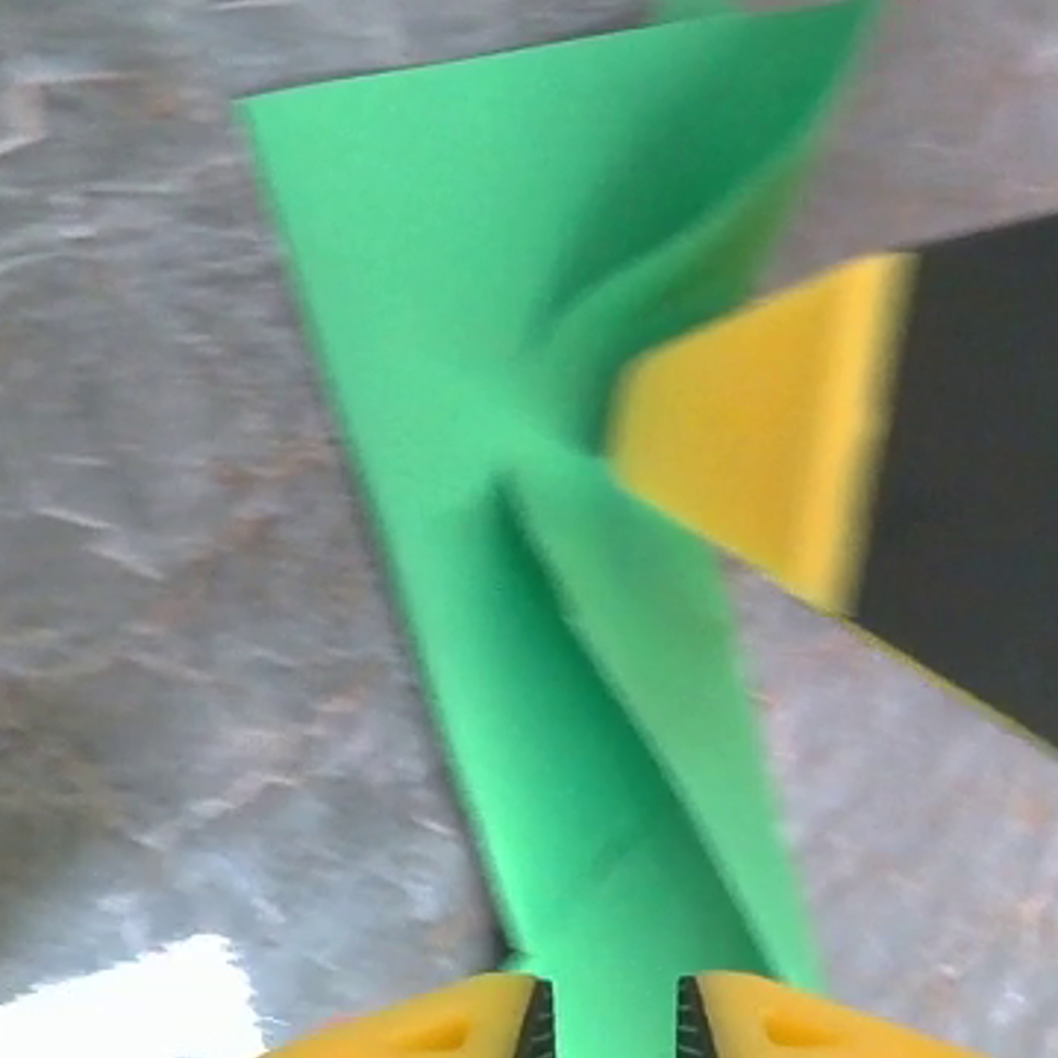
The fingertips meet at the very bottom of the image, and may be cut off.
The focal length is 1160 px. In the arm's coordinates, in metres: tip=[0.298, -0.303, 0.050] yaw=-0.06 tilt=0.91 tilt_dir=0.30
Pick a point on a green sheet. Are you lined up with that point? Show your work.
Green sheet: at (501, 224)
Going straight down, the gripper lands at: (310, 890)
Gap right in the picture ≈ 0.029 m
Gap up in the picture ≈ 0.069 m
Picture right, in the arm's axes = (cos(yaw), sin(yaw)) = (cos(-0.06), sin(-0.06)) = (0.998, -0.060)
Picture up, in the arm's axes = (-sin(yaw), cos(yaw)) = (0.060, 0.998)
Move = gap right · picture right + gap up · picture up = 0.029 · (0.998, -0.060) + 0.069 · (0.060, 0.998) = (0.033, 0.067) m
Target = tip + move = (0.298, -0.303) + (0.033, 0.067) = (0.331, -0.236) m
Distance to move = √(0.033² + 0.067²) = 0.075 m
Lined up (within 0.02 m)? 0.075 ≥ 0.02, so no
